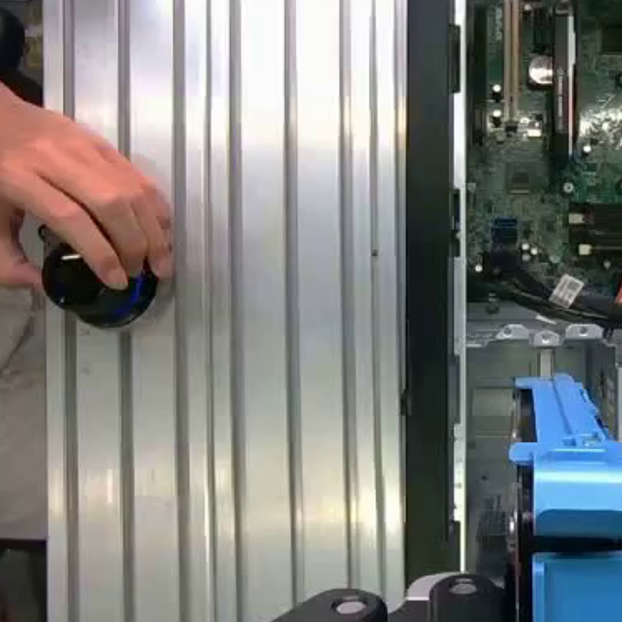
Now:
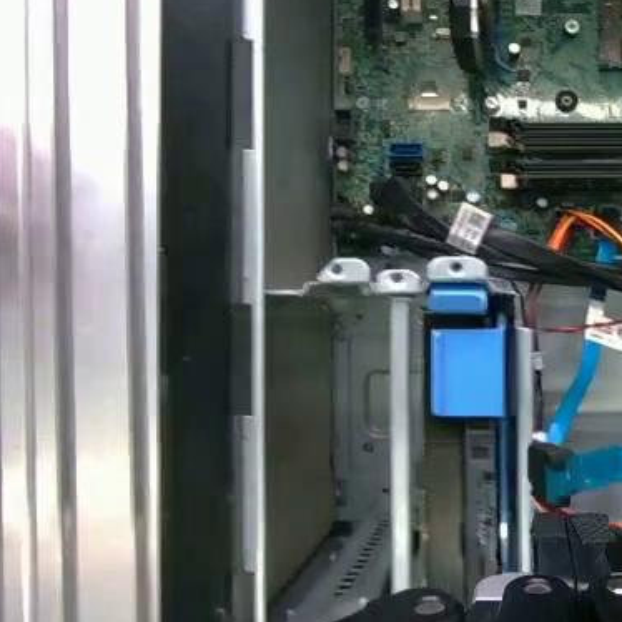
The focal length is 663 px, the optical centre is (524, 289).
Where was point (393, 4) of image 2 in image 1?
[496, 113]
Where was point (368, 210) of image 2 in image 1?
[478, 269]
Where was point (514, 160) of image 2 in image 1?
[587, 232]
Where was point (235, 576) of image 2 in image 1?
[450, 525]
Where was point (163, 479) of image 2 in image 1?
[408, 464]
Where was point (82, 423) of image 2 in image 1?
[251, 426]
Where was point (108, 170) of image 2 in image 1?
[271, 233]
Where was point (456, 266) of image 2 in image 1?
[583, 330]
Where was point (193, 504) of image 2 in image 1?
[427, 479]
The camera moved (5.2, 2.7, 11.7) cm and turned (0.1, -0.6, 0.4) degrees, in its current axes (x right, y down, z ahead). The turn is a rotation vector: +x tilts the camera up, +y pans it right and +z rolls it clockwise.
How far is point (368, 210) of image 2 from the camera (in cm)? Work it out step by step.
Match in image 1: (478, 269)
Lens distortion: small
Without the rotation = (478, 269) rotated by (-0.1, 0.6, -0.4) degrees = (485, 270)
Shift in x = 485 - 368 = 117 px
Pixels from centre = 485 - 524 = -39 px
Depth = (focal length * move right - pixels from centre * move ahead) / shift = (663 * 5.2 - (-39) * 11.7) / 117 = (3447.6 - (-456.3)) / 117 = 3903.9 / 117 = 33.4 cm
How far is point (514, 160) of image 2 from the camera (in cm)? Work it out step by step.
Match in image 1: (587, 232)
Lens distortion: small
Without the rotation = (587, 232) rotated by (-0.1, 0.6, -0.4) degrees = (594, 233)
Shift in x = 594 - 514 = 80 px
Pixels from centre = 594 - 524 = 70 px
Depth = (focal length * move right - pixels from centre * move ahead) / shift = (663 * 5.2 - 70 * 11.7) / 80 = (3447.6 - 819) / 80 = 2628.6 / 80 = 32.9 cm
